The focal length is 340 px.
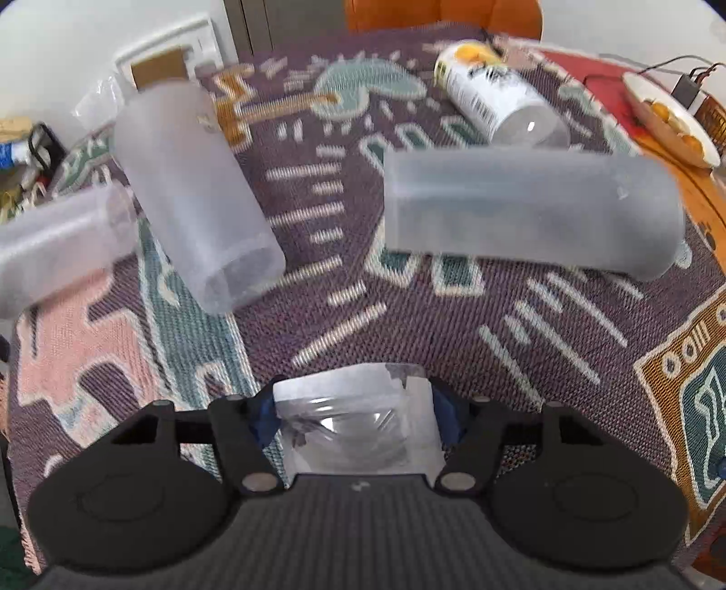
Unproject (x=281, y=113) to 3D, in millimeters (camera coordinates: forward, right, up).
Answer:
(260, -70, 168)

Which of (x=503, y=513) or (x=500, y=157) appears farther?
(x=500, y=157)

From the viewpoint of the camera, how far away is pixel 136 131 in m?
0.157

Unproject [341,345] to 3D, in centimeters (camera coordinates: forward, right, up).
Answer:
(18.0, -1.0, -2.2)

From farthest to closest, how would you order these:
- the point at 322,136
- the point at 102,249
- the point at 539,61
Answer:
the point at 539,61, the point at 322,136, the point at 102,249

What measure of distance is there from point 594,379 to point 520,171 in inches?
5.18

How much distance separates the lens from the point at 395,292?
7.58 inches

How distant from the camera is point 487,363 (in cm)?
17.5

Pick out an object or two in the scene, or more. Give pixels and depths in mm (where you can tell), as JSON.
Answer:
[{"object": "clear plastic cup", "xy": [359, 422]}, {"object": "white labelled bottle", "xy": [495, 100], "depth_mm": 197}]

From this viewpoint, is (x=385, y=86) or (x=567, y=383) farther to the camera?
(x=385, y=86)

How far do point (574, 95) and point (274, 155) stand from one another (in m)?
0.336

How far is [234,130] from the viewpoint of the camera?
25.3cm

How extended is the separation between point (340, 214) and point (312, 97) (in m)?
0.147

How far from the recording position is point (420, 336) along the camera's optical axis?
0.182m

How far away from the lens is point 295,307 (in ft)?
0.621

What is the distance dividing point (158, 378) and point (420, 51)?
406mm

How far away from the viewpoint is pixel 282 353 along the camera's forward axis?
0.178m

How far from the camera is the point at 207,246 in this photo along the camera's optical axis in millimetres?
147
